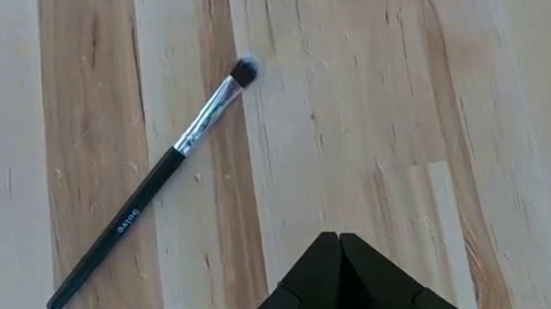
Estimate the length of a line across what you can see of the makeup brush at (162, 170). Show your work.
Physical size: about 13.8 cm
Opposite edges: (48, 308), (255, 59)
Apparent size = sqrt((255 - 48)^2 + (308 - 59)^2) = 324 px
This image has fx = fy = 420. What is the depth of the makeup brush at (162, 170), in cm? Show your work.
Distance from the camera = focal length * physical size / apparent size = 420 * 13.8 / 324 = 17.9 cm
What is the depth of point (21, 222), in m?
0.178
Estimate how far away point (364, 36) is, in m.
0.199
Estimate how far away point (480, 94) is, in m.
0.196
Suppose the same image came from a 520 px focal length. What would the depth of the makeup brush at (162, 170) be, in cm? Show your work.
Distance from the camera = focal length * physical size / apparent size = 520 * 13.8 / 324 = 22.1 cm
